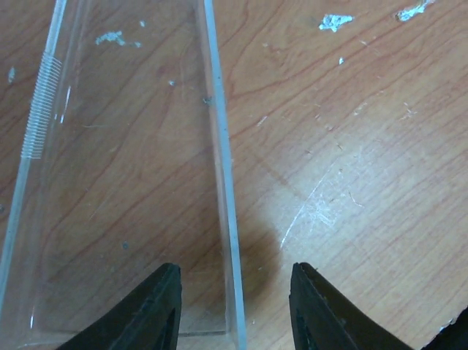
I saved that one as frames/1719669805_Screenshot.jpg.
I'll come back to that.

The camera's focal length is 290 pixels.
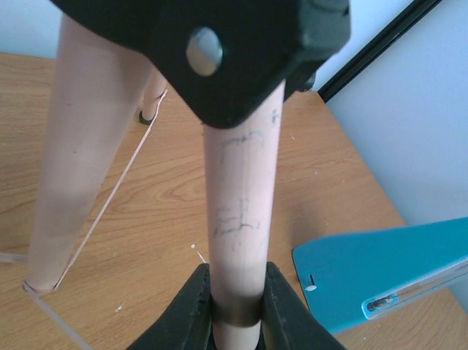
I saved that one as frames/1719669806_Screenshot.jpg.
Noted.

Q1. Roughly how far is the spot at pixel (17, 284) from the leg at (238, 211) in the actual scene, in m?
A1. 0.228 m

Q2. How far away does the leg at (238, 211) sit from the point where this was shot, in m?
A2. 0.057 m

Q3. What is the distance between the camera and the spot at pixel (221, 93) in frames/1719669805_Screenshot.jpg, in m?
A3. 0.103 m

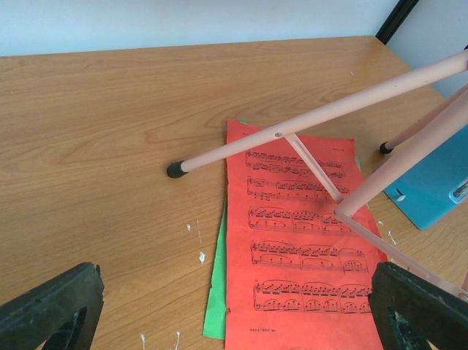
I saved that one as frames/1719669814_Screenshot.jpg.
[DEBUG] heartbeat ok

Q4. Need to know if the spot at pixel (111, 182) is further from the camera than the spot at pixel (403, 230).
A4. No

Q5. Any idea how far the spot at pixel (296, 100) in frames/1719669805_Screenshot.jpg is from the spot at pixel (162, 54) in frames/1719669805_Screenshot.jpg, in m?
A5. 0.051 m

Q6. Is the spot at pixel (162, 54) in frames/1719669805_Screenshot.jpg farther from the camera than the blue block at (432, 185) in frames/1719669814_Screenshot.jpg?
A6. No

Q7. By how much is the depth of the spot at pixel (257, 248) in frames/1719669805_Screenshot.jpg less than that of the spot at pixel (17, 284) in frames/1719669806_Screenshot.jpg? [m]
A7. 0.098 m

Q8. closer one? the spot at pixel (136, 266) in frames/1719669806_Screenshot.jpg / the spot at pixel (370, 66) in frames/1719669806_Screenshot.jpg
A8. The spot at pixel (136, 266) in frames/1719669806_Screenshot.jpg

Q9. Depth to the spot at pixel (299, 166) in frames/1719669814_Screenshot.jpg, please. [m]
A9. 0.421 m

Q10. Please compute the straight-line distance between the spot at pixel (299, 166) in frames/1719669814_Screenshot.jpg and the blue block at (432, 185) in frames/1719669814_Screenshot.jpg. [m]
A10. 0.180 m

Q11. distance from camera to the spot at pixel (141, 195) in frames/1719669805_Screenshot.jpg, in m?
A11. 0.103 m

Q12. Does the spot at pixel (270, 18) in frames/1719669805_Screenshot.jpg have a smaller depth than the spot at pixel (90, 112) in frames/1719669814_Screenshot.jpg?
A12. Yes

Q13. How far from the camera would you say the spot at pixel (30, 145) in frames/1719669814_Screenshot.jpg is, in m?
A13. 0.339 m

